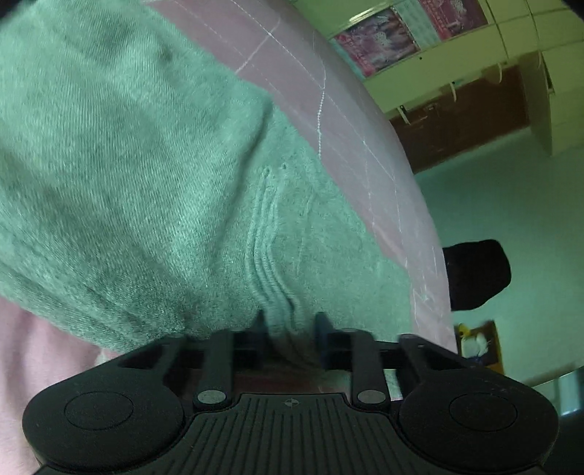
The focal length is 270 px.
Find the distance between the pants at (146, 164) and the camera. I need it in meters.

Looks like 0.11 metres.

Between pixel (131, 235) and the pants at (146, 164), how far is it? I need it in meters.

It's about 0.04 metres.

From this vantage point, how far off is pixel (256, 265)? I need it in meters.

It's roughly 0.16 metres from the lens.

